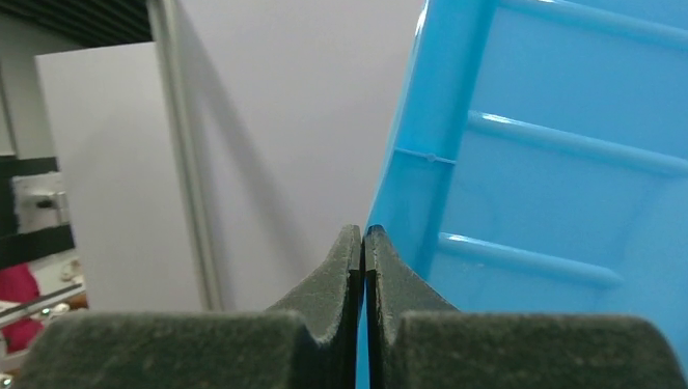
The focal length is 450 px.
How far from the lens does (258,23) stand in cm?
63.6

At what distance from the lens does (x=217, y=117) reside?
67.4cm

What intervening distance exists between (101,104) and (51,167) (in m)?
0.260

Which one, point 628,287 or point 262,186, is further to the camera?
point 262,186

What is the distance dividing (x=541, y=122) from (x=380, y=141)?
468 millimetres

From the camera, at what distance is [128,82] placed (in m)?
0.791

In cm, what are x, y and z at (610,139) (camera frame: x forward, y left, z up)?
(17.4, -10.8, 2.2)

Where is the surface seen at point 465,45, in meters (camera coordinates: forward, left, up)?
(0.168, -0.047, 0.057)

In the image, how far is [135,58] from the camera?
0.778m

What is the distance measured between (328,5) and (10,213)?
0.735 metres

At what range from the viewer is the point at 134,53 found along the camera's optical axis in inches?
30.58

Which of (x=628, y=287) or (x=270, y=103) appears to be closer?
(x=628, y=287)

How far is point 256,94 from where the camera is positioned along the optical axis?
2.156 ft

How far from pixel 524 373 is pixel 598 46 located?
18.3 centimetres

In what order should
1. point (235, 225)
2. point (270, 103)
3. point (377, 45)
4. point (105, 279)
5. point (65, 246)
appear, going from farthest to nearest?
point (65, 246), point (105, 279), point (235, 225), point (270, 103), point (377, 45)

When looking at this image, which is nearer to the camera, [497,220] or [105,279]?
[497,220]

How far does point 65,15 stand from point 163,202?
2976 mm

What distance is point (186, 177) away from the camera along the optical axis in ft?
2.211

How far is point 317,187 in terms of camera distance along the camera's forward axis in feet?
2.194

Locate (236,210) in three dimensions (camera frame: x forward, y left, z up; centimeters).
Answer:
(69.8, 16.4, -2.4)

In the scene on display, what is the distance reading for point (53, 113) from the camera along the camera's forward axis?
84.3cm

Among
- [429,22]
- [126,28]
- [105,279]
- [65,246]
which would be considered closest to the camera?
[429,22]

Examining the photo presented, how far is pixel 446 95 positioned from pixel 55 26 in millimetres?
3799
